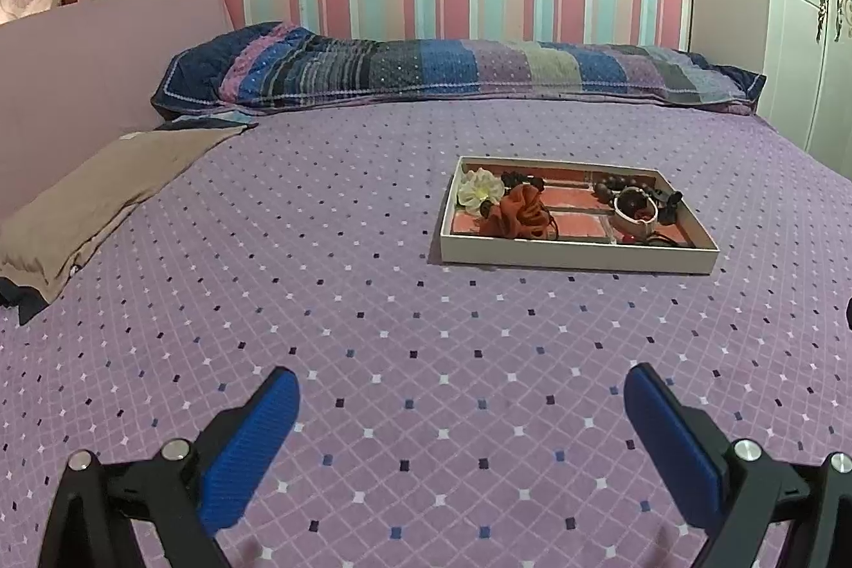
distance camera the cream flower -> 53.6 centimetres
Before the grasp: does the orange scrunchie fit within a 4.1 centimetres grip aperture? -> nope
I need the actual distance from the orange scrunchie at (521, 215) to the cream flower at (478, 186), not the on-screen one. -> 13.5 centimetres
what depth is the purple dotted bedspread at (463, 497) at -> 21.6 centimetres
